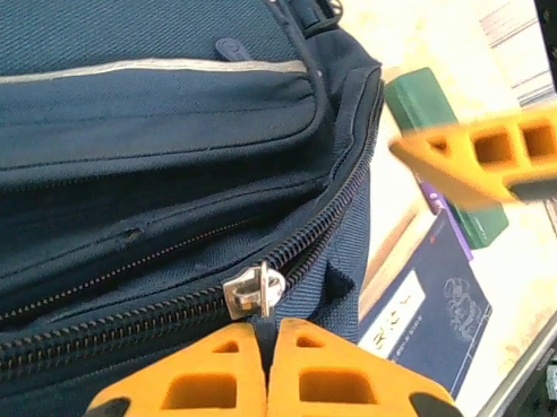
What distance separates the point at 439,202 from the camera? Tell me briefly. Around 45.6 centimeters.
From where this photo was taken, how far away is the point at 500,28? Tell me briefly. I'd estimate 66.7 centimeters.
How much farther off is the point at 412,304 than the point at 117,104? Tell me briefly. Approximately 22.1 centimeters.
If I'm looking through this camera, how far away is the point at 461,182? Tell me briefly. Around 13.3 centimeters.
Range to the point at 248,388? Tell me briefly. 6.7 centimeters, roughly.
